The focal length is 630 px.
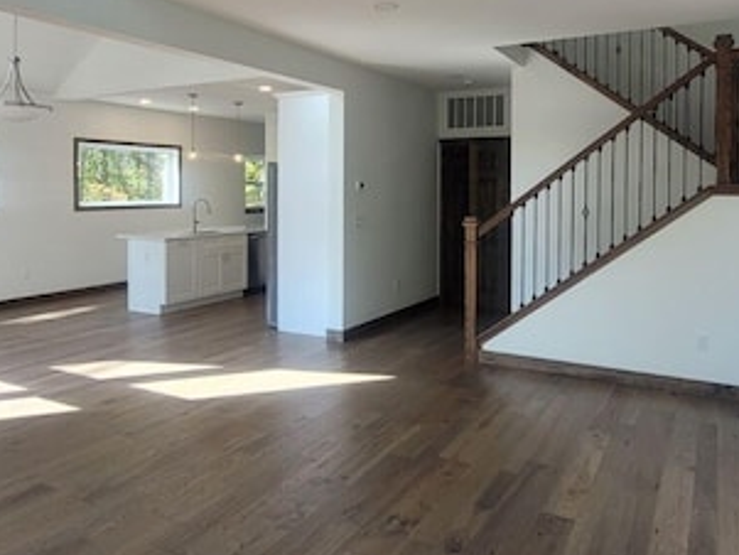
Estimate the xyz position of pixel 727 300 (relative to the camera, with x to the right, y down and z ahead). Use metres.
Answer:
(2.50, 0.13, 4.41)

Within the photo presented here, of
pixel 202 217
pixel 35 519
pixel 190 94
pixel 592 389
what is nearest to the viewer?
pixel 35 519

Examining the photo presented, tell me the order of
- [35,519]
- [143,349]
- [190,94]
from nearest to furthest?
1. [35,519]
2. [143,349]
3. [190,94]

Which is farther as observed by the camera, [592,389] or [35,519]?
[592,389]

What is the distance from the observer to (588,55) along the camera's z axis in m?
6.13

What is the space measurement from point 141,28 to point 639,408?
3.99 meters

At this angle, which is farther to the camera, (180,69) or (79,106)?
(79,106)

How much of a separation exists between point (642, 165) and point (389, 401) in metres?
3.19

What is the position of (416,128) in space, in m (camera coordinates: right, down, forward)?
(0.55, -1.80, 7.27)

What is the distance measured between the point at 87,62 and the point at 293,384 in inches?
191

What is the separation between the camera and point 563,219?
6.16m

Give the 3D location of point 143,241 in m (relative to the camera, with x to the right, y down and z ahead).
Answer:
(-2.63, -0.47, 7.40)

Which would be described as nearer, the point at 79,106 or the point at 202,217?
the point at 79,106

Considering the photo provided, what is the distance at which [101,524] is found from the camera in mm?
2917

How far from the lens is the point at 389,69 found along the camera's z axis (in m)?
6.26

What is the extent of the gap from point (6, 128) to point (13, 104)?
2.38 metres

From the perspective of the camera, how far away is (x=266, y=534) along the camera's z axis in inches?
111

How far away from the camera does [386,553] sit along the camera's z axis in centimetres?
266

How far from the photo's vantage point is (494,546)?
270cm

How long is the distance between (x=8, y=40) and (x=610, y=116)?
6103 mm

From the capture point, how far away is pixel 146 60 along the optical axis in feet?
21.1

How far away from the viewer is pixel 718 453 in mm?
3595

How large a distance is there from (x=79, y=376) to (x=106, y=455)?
1.68 metres
